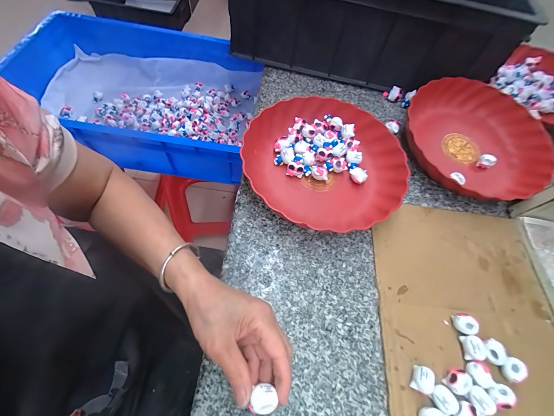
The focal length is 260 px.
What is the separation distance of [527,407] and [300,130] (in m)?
0.46

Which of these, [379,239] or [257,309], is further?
[379,239]

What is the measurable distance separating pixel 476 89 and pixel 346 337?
0.49 m

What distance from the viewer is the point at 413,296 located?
338 millimetres

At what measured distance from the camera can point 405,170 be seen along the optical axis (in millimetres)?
379

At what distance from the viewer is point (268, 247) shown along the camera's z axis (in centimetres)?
35.4

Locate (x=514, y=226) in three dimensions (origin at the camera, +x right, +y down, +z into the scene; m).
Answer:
(0.372, 0.029, 0.403)

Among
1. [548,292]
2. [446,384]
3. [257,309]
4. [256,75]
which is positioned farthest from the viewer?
[256,75]

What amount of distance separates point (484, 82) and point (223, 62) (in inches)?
26.22

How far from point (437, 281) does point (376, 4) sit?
17.00 inches

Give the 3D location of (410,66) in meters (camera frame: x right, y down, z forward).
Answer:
(0.257, -0.272, 0.496)

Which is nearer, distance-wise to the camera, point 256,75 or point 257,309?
point 257,309

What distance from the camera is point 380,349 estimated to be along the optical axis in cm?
30.8

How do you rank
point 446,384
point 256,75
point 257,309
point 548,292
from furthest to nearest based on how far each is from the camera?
point 256,75
point 548,292
point 446,384
point 257,309

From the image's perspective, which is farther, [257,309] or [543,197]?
[543,197]

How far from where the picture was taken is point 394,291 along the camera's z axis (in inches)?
13.33

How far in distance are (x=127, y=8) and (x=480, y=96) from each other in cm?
224.8

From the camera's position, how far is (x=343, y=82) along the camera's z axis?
0.54 metres

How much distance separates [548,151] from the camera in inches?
16.86

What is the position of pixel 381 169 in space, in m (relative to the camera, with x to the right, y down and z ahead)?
(0.170, -0.063, 0.421)

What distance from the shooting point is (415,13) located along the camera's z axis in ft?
1.31

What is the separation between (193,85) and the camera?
0.84 m

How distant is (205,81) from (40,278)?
81.0cm
